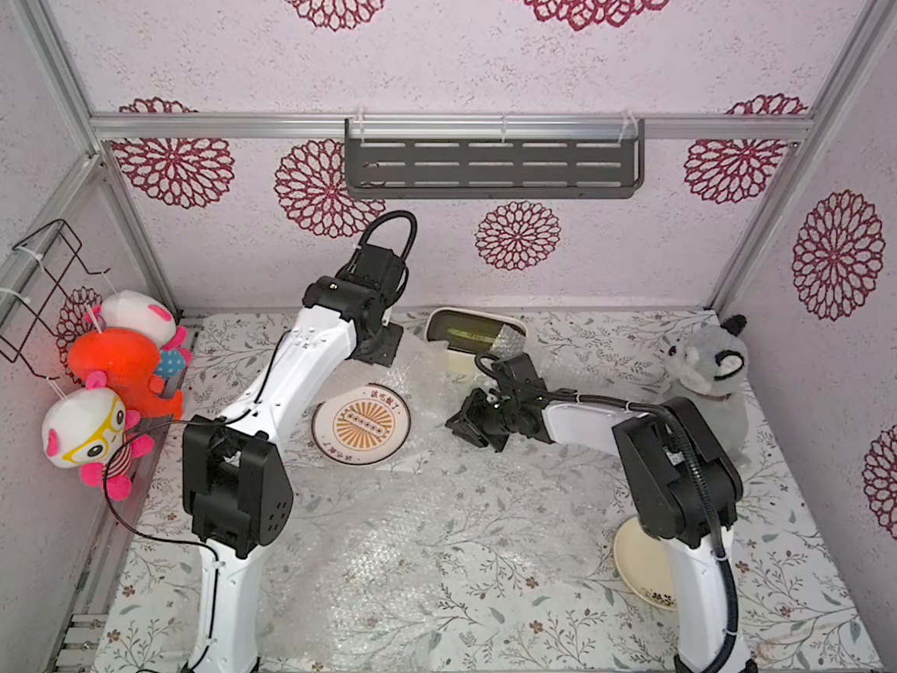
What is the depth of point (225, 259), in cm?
117.5
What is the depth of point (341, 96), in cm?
92.7
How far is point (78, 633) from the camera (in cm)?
84.5
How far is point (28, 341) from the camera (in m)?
0.76
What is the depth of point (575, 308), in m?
1.25
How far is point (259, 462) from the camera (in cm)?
52.1
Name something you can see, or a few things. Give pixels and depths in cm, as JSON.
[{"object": "white pink plush top", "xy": [129, 309], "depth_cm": 95.9}, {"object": "red octopus plush toy", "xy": [100, 350], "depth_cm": 90.8}]
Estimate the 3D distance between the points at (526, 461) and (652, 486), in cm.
43.2
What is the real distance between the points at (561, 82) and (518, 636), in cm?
84.8
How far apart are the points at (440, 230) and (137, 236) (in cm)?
58.1
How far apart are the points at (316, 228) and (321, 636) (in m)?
0.73
